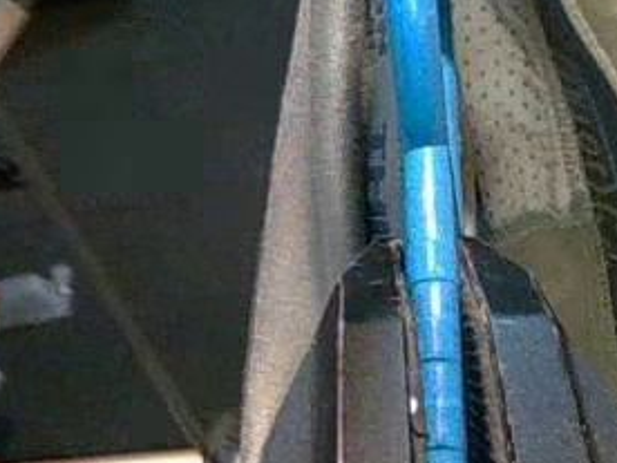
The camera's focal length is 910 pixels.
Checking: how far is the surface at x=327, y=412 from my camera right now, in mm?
80 millimetres.
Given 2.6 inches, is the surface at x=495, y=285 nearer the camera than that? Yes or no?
no
